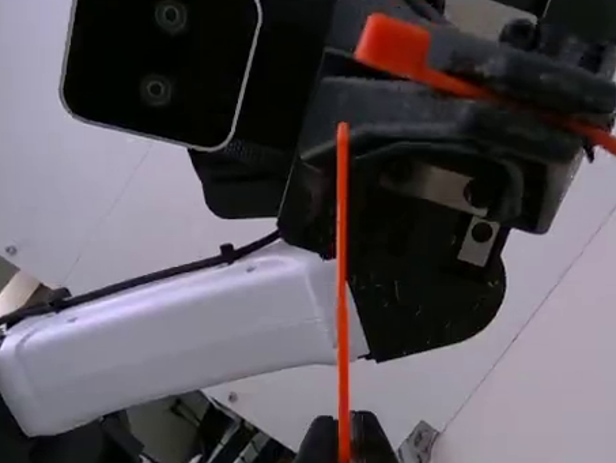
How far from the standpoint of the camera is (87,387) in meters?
0.26

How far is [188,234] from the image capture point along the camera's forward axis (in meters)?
0.79

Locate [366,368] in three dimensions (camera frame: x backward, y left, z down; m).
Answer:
(-0.796, -0.089, 0.207)

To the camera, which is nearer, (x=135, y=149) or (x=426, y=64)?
(x=426, y=64)

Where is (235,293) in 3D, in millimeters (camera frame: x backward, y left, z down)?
(-241, 32, 28)

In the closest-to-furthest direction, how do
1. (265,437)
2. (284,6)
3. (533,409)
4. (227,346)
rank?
(284,6) → (227,346) → (533,409) → (265,437)

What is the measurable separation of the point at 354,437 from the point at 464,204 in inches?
2.73

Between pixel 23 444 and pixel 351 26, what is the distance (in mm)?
259

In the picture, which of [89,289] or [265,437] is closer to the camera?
[89,289]

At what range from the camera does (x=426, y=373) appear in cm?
79.0

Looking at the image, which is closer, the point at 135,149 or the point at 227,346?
the point at 227,346

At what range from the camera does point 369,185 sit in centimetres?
13.7

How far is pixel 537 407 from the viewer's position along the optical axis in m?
0.62

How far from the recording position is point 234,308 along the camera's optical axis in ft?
0.79

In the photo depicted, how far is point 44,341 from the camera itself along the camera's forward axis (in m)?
0.26

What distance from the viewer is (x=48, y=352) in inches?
10.21

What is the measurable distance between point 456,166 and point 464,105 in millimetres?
58

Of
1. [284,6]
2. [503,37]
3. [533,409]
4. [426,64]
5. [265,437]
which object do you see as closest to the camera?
[426,64]

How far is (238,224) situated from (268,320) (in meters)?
0.54

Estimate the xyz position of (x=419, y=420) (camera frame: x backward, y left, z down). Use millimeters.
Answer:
(-797, -171, 288)

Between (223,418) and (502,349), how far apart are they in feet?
3.94

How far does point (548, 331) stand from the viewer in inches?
27.74

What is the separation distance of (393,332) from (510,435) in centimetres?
51.0
